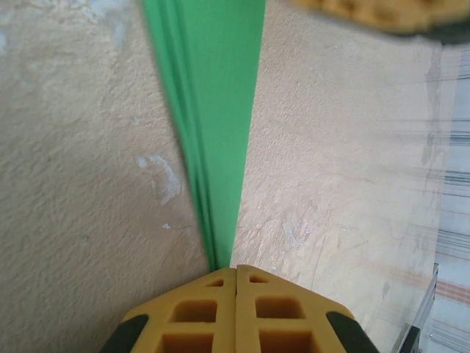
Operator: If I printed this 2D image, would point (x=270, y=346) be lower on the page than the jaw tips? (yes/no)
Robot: Yes
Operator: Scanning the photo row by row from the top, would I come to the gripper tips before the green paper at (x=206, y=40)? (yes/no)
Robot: No
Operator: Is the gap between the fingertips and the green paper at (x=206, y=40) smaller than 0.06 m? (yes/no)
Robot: No
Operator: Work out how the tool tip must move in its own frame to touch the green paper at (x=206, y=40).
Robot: Left by 0.008 m, then up by 0.071 m, then forward by 0.015 m
